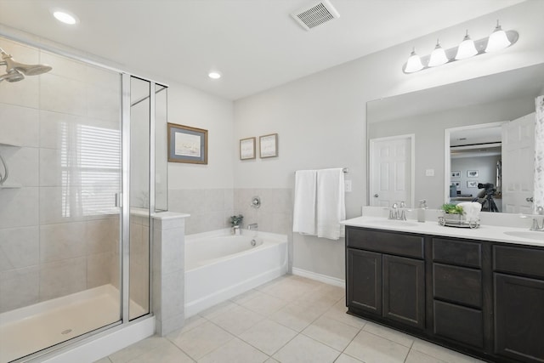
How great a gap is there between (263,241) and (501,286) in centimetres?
236

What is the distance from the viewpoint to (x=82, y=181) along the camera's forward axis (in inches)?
89.4

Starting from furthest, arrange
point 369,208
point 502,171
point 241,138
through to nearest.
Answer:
point 241,138
point 369,208
point 502,171

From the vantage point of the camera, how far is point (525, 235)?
67.0 inches

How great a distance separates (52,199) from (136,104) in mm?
1187

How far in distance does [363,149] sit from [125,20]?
7.96 feet

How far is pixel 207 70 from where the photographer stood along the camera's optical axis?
2871 millimetres

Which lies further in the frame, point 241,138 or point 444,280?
point 241,138

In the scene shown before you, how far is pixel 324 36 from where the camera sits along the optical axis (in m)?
2.24

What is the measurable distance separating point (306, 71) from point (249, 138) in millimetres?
1217

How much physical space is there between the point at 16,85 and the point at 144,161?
1.21 metres

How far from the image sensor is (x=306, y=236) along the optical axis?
3.08 meters

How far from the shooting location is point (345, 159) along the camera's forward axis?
108 inches

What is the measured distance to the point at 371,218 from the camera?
96.7 inches

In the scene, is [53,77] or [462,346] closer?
[462,346]

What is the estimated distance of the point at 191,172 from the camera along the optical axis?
10.9 ft

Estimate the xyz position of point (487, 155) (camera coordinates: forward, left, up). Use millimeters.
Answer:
(1989, -1724, 204)

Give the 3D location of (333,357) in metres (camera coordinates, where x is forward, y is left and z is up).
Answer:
(1.66, -0.41, -1.18)

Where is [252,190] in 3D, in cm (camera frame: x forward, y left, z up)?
(362, 29, -12)

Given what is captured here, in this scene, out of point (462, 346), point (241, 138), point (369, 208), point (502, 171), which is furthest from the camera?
point (241, 138)

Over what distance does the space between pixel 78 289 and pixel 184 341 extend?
126 centimetres

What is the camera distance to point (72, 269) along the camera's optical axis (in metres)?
2.31

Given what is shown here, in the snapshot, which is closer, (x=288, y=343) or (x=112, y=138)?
(x=288, y=343)
